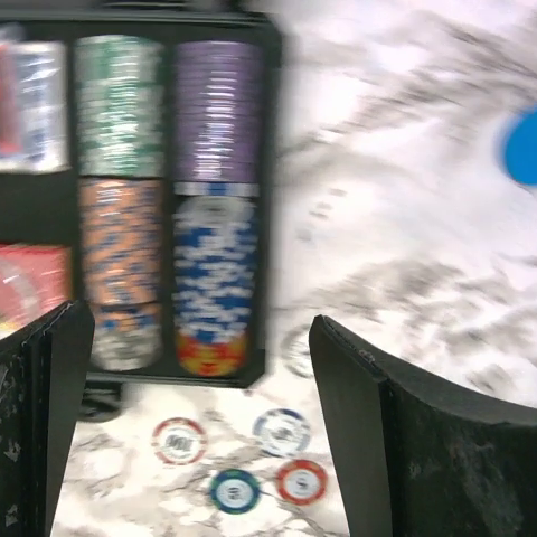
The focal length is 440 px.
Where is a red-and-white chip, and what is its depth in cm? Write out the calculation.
Location: (302, 480)
Opposite edges: (276, 482), (327, 482)
Span in pixels = 327 − 276 = 51 px
True span ≈ 3.9 cm
Distance from the camera = focal length × true span ÷ span in pixels = 440 × 3.9 ÷ 51 = 33.6 cm
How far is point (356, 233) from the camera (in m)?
0.295
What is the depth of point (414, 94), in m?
0.273
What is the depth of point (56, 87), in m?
0.229
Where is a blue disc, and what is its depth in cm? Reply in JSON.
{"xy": [536, 156], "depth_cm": 27.7}
